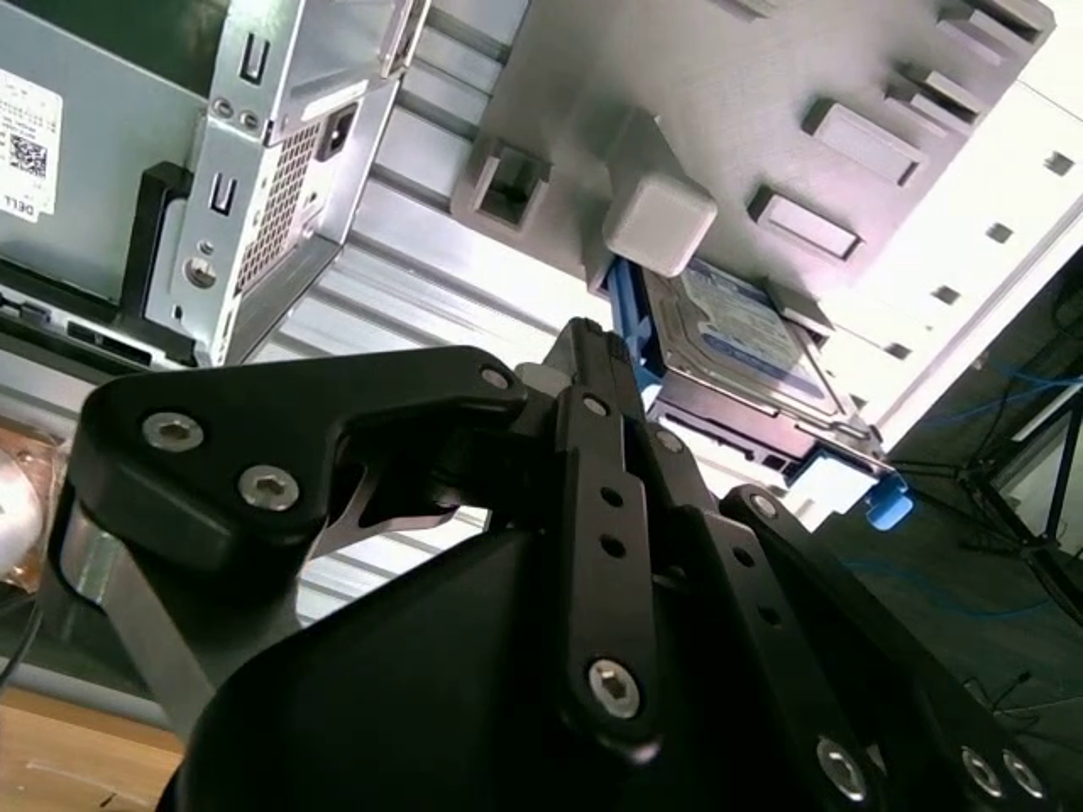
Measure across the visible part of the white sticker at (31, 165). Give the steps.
Physical span ≈ 4.1 cm
Edge pixels: (31, 83), (31, 220)
Span in pixels = 220 − 83 = 137 px
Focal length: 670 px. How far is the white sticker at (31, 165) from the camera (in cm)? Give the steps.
Distance from the camera = focal length × physical span ÷ span in pixels = 670 × 4.1 ÷ 137 = 20.1 cm
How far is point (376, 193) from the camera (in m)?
0.356
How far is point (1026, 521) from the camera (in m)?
1.320
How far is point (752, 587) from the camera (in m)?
0.088
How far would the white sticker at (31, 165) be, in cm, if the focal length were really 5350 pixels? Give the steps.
Distance from the camera = focal length × physical span ÷ span in pixels = 5350 × 4.1 ÷ 137 = 160.1 cm
